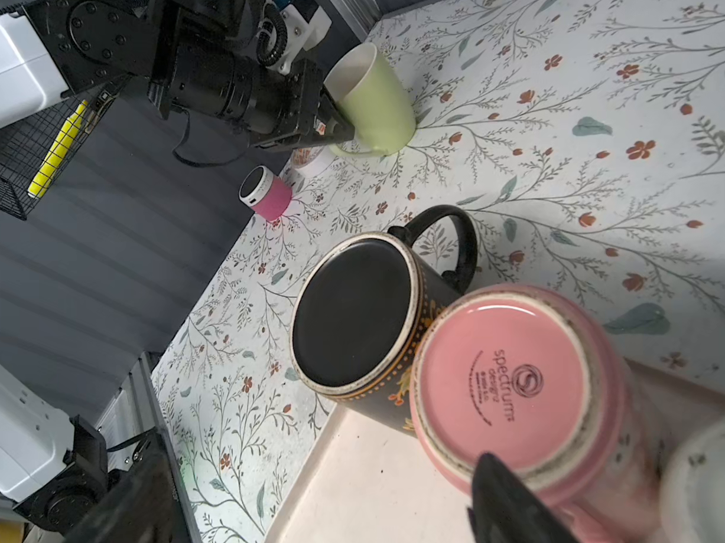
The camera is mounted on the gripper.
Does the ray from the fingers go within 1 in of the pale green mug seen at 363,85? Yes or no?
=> no
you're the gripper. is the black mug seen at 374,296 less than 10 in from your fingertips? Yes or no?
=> yes
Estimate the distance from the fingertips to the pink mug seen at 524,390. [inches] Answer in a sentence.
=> Measured from the fingertips, the pink mug seen at 524,390 is 4.0 in away.
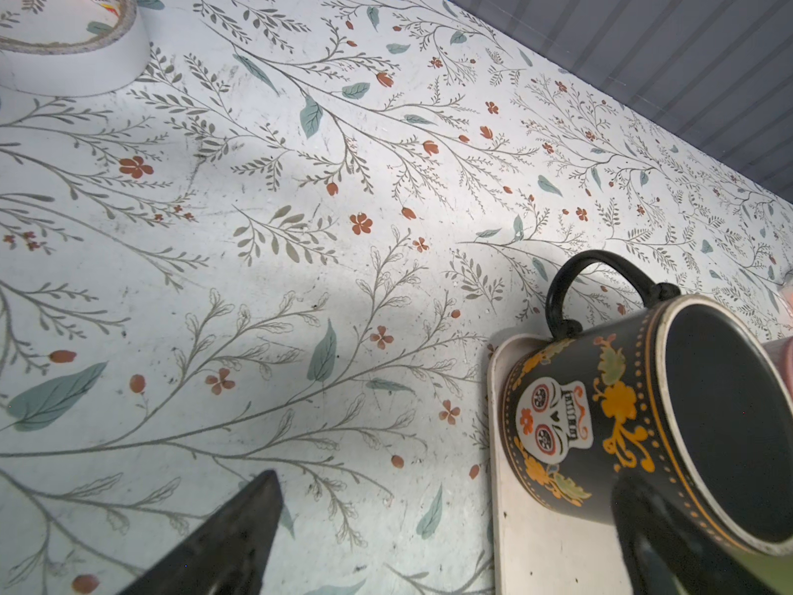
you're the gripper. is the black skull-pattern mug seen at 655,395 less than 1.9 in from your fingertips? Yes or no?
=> no
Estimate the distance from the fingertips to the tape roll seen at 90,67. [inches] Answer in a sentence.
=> Measured from the fingertips, the tape roll seen at 90,67 is 10.8 in away.
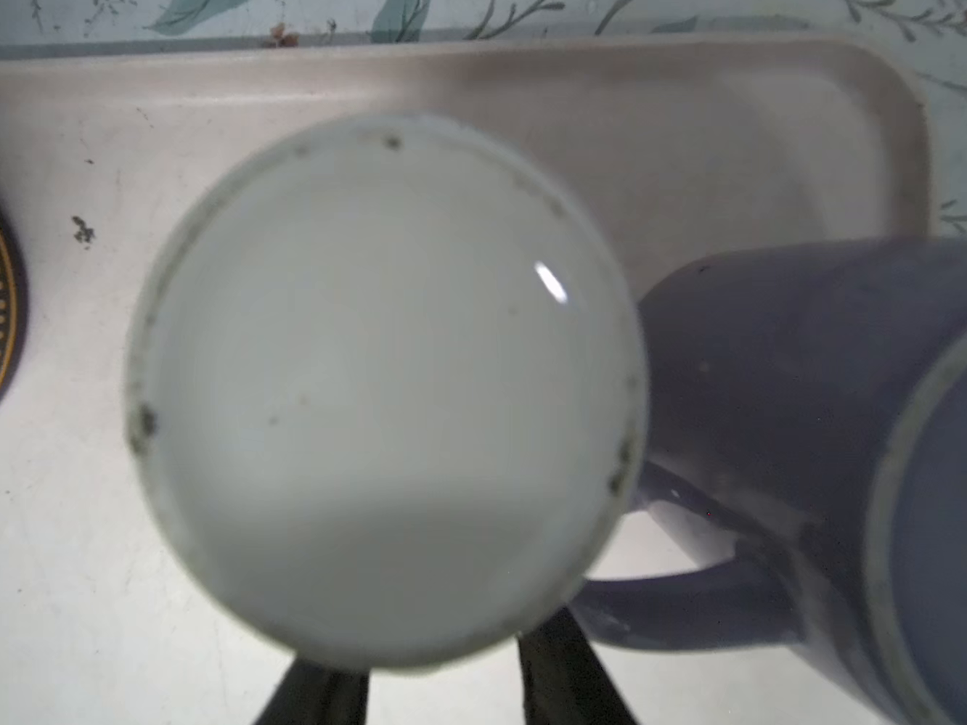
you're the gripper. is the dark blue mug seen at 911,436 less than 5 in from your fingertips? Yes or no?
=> yes
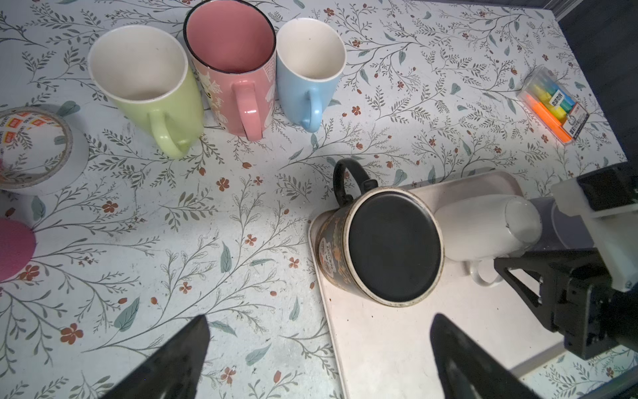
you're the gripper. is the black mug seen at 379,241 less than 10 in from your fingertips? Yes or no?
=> yes
